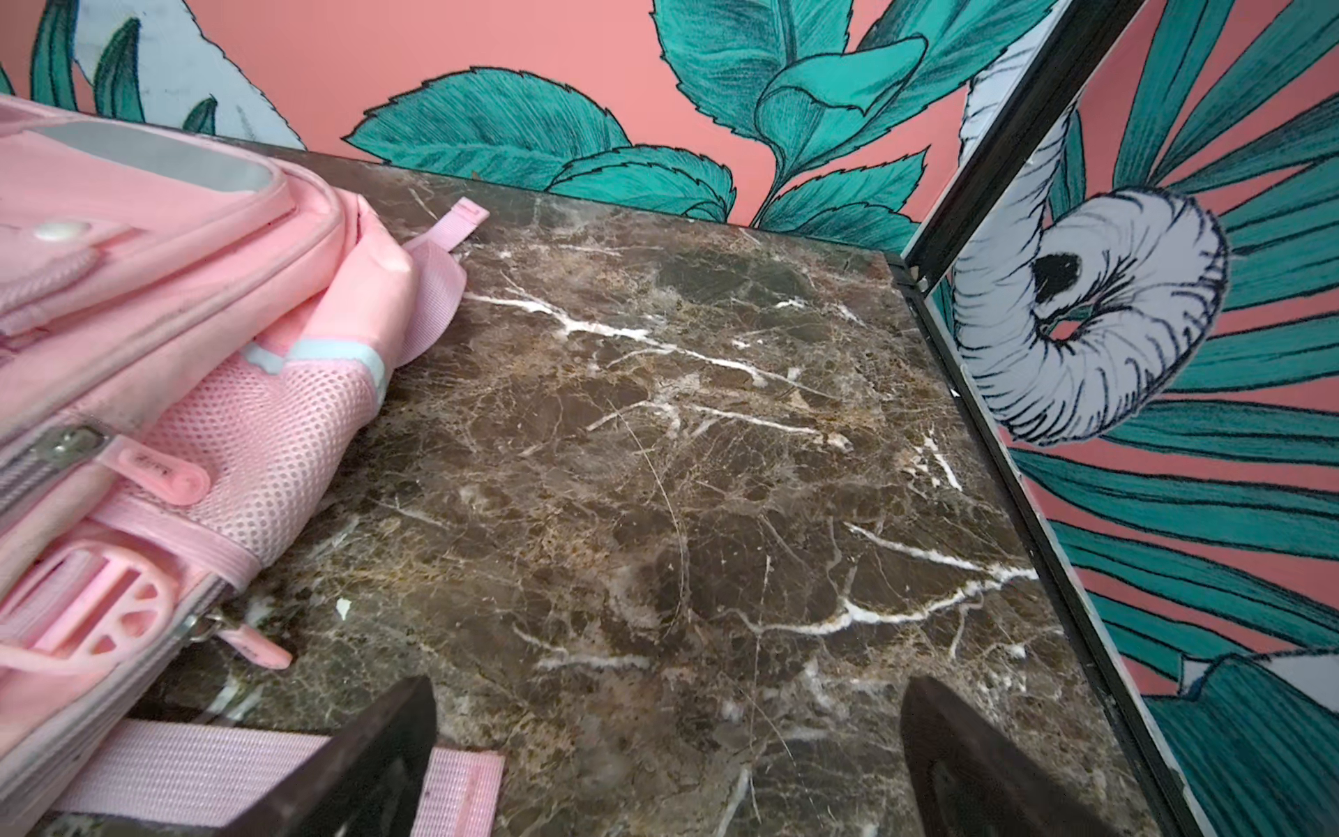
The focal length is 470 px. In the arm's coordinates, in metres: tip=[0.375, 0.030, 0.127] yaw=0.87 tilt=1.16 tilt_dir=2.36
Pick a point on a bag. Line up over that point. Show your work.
Bag: pixel (216, 300)
Going straight down, the gripper lands at: (608, 772)
Offset right in the image ≈ -0.171 m
Offset up in the image ≈ 0.136 m
Image right, in the arm's axes = (cos(yaw), sin(yaw)) = (cos(0.87), sin(0.87)) = (0.645, 0.764)
Image up, in the arm's axes = (-sin(yaw), cos(yaw)) = (-0.764, 0.645)
Move = offset right × image right + offset up × image up = -0.171 × (0.645, 0.764) + 0.136 × (-0.764, 0.645) = (-0.214, -0.043) m
Target = tip + move = (0.375, 0.030) + (-0.214, -0.043) = (0.161, -0.013) m
Length of the move = √((-0.214)² + (-0.043)²) = 0.218 m
Lined up to begin with (within 0.02 m)? 0.218 ≥ 0.02, so no
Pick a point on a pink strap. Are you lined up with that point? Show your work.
Pink strap: pixel (188, 774)
Going straight down, the gripper lands at: (608, 772)
Offset right in the image ≈ -0.143 m
Offset up in the image ≈ -0.003 m
Image right, in the arm's axes = (cos(yaw), sin(yaw)) = (cos(0.87), sin(0.87)) = (0.645, 0.764)
Image up, in the arm's axes = (-sin(yaw), cos(yaw)) = (-0.764, 0.645)
Move = offset right × image right + offset up × image up = -0.143 × (0.645, 0.764) + (-0.003) × (-0.764, 0.645) = (-0.090, -0.111) m
Target = tip + move = (0.375, 0.030) + (-0.090, -0.111) = (0.285, -0.081) m
Length of the move = √((-0.090)² + (-0.111)²) = 0.143 m
Lined up (within 0.02 m)? 0.143 ≥ 0.02, so no
